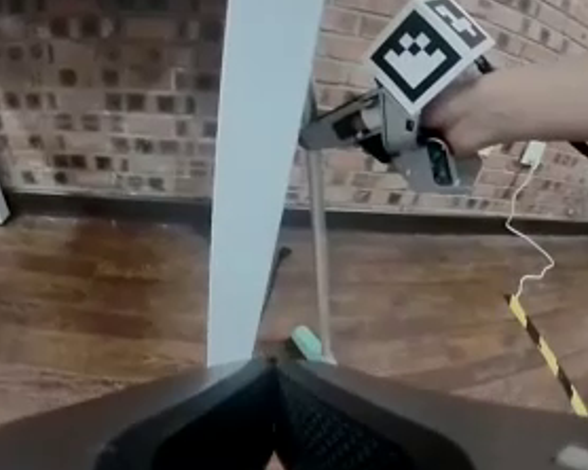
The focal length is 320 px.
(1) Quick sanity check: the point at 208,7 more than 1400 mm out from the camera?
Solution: no
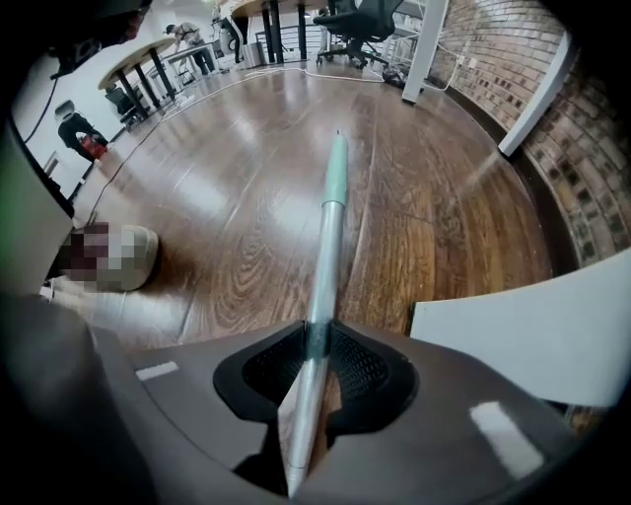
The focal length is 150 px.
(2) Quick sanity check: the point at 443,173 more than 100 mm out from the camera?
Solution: yes
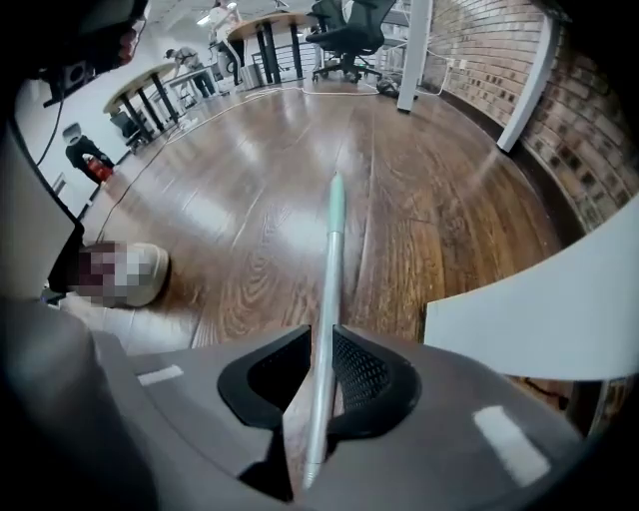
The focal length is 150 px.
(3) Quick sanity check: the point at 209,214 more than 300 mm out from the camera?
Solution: no
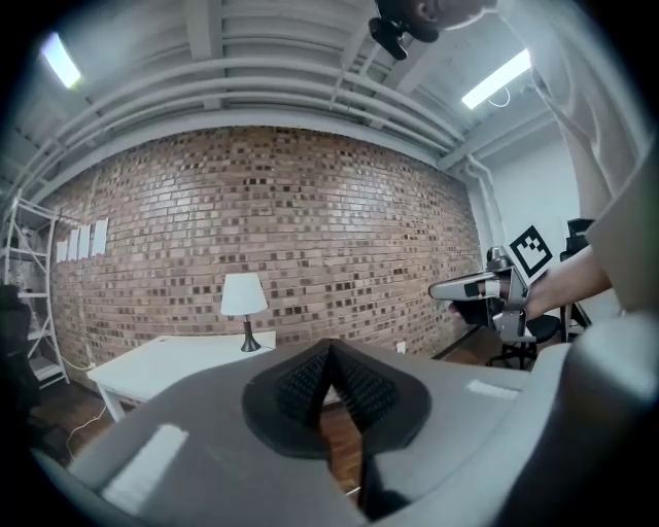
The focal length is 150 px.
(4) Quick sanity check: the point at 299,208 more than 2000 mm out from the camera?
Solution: no
